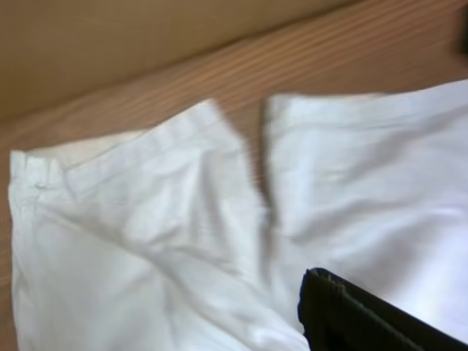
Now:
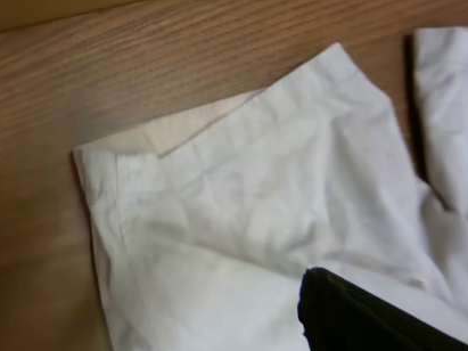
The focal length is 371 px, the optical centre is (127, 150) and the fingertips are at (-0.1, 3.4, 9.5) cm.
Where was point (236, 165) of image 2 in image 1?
[125, 178]
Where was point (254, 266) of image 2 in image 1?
[125, 250]
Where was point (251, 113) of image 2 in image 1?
[142, 143]
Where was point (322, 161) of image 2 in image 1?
[192, 182]
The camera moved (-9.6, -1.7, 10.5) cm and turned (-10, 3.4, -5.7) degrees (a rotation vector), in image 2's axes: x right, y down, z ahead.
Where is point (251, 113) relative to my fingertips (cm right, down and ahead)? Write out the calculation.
In image 1: (142, 143)
Lens distortion: small
Corrected for the turn = (142, 143) rotated by (10, -3.4, 5.7) degrees = (124, 78)
Disparity in x = 124 − 251 = -127 px
Pixels from centre = 124 − 127 = -3 px
Depth = (focal length × move right − pixels from centre × move ahead) ÷ disparity = (371 × (-9.6) − (-3) × 10.5) ÷ (-127) = (-3561.6 − (-31.5)) ÷ (-127) = -3530.1 ÷ (-127) = 27.8 cm
Right of the camera = (x − centre x) × depth ÷ focal length = (251 − 127) × 27.8 ÷ 371 = 9.3 cm
Down from the camera = (y − centre y) × depth ÷ focal length = (113 − 150) × 27.8 ÷ 371 = -2.8 cm
Offset = (right, down, depth) − fingertips = (9.3, -2.8, 27.8) − (-0.1, 3.4, 9.5) = (9.4, -6.2, 18.3) cm
Between the fingers? no
